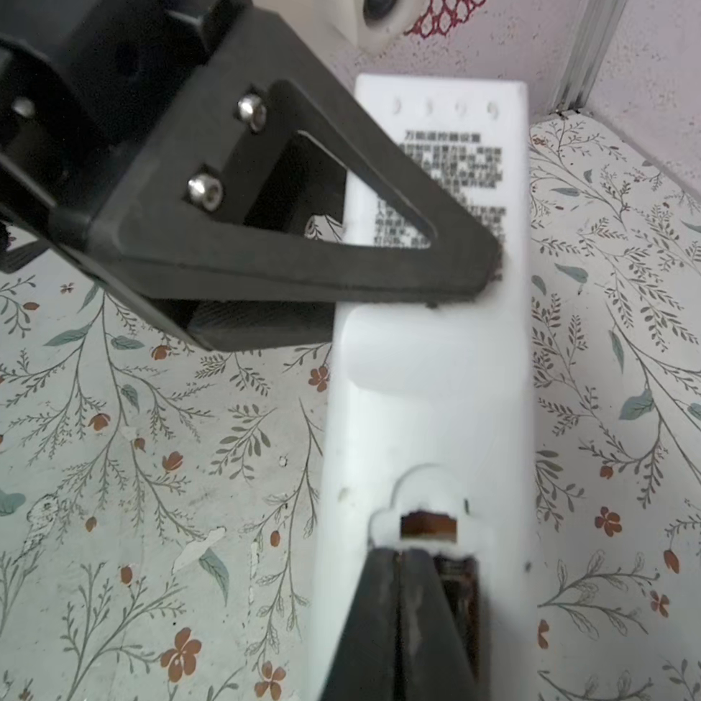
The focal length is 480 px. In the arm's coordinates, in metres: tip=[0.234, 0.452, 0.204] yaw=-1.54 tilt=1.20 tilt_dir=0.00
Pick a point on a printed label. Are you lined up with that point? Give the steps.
Printed label: pixel (449, 176)
Where the gripper would land if lowered vertically: (366, 692)
Error right in the image ≈ 0.011 m
Error up in the image ≈ 0.080 m
Image right, in the arm's axes = (cos(yaw), sin(yaw)) = (cos(-1.54), sin(-1.54)) = (0.031, -1.000)
Image up, in the arm's axes = (-sin(yaw), cos(yaw)) = (1.000, 0.031)
Move = error right × image right + error up × image up = 0.011 × (0.031, -1.000) + 0.080 × (1.000, 0.031) = (0.080, -0.009) m
New position = tip + move = (0.234, 0.452) + (0.080, -0.009) = (0.314, 0.443) m
Distance to move = √(0.080² + (-0.009)²) = 0.081 m
Lined up (within 0.02 m)? 0.081 ≥ 0.02, so no
